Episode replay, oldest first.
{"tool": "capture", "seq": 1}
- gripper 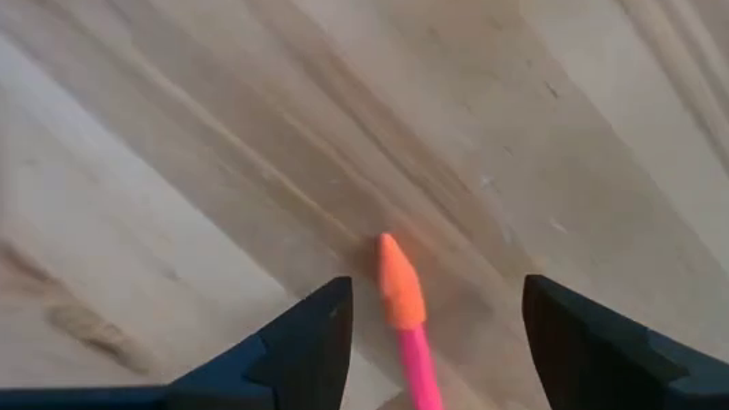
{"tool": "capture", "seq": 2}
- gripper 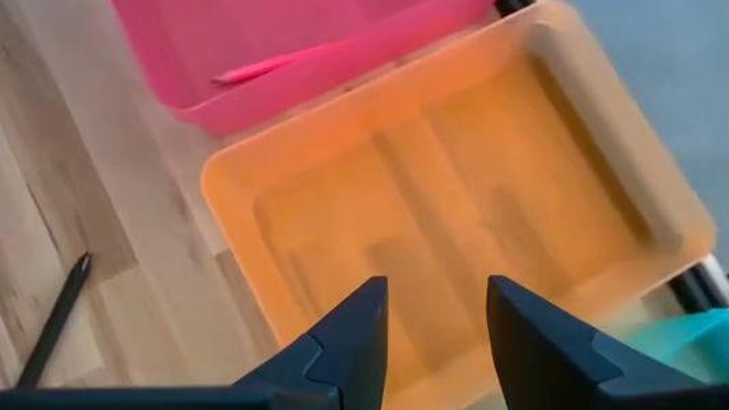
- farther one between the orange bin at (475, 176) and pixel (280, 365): The orange bin at (475, 176).
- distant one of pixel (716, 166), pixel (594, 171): Pixel (716, 166).
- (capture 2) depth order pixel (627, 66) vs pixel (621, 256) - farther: Pixel (627, 66).
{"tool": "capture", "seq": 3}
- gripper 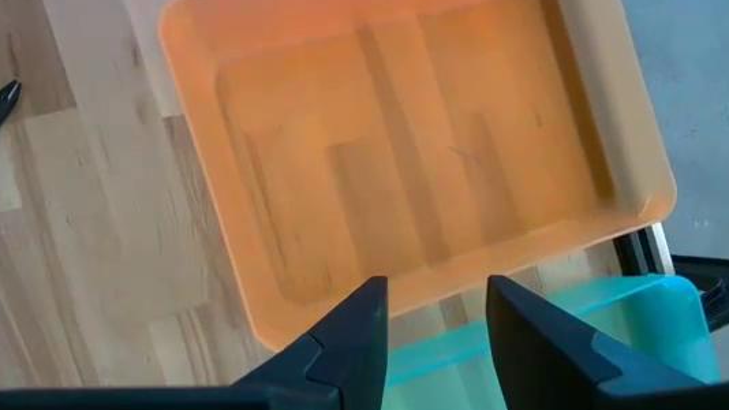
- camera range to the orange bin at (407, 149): 30 centimeters.
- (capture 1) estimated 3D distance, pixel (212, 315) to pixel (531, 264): 9 centimeters.
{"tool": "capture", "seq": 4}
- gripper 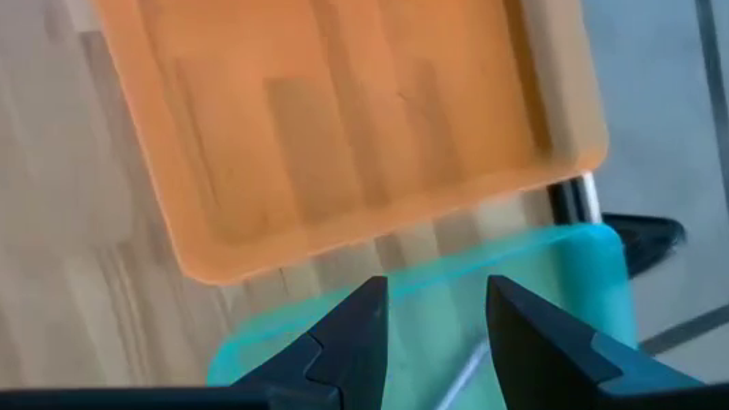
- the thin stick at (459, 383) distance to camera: 32 centimeters.
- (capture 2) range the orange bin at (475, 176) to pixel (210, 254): 19 centimeters.
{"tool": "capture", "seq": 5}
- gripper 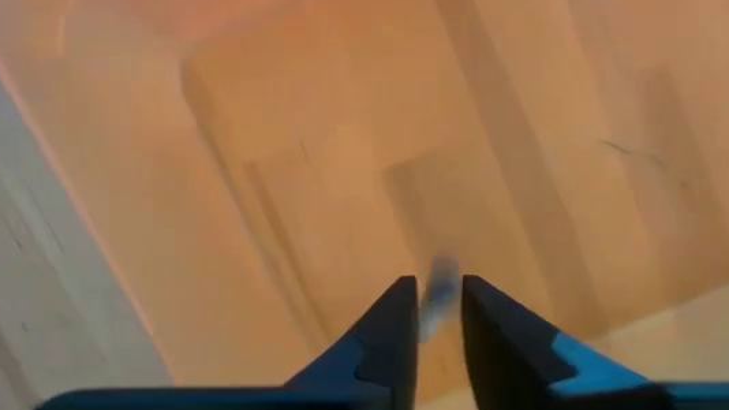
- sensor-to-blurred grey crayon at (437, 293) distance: 18 centimeters.
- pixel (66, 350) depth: 19 centimeters.
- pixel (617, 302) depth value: 17 centimeters.
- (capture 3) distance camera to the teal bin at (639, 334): 30 centimeters.
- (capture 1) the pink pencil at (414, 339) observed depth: 12 centimeters.
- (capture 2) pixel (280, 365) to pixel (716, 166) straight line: 150 centimeters.
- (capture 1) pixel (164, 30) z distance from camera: 11 centimeters.
